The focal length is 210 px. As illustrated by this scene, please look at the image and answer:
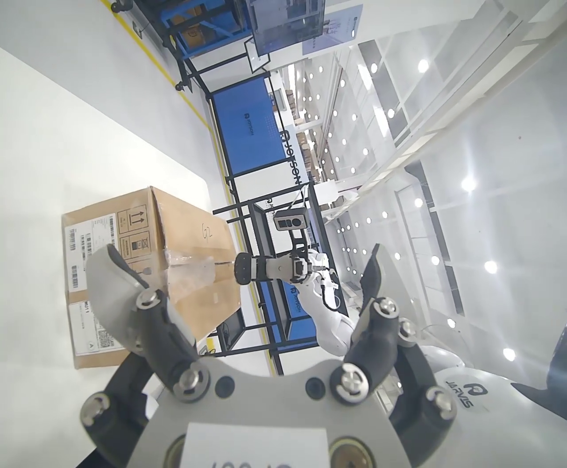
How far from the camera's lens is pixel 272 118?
3350 mm

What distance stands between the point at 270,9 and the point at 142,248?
9.208 feet

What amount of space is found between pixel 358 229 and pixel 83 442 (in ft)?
21.091

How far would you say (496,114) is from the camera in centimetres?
319.8

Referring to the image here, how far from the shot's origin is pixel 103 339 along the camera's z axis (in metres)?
0.278

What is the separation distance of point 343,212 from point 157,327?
652.9 cm

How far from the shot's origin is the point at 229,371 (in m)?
0.061

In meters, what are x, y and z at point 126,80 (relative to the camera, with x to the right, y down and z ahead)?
(-1.122, -1.222, 1.550)

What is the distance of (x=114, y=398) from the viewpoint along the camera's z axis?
6.9 cm

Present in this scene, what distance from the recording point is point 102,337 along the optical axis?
0.278m

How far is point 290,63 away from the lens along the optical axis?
3207 mm

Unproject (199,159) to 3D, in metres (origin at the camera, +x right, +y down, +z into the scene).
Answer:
(-0.899, -0.983, 2.649)

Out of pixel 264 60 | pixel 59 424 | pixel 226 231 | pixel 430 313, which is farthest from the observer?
pixel 430 313

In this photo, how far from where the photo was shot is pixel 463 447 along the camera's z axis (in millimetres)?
248

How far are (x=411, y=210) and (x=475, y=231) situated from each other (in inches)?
51.34

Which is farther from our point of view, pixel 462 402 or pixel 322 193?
pixel 322 193

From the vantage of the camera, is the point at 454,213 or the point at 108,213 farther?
the point at 454,213

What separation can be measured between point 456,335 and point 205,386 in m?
6.312

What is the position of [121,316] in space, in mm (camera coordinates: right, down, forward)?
(-59, 31, 81)

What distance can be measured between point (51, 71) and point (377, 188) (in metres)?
6.175

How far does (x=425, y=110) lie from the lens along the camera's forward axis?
3876 millimetres

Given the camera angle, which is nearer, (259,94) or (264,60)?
(264,60)

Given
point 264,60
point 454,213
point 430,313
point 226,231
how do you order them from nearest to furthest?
point 226,231, point 264,60, point 454,213, point 430,313
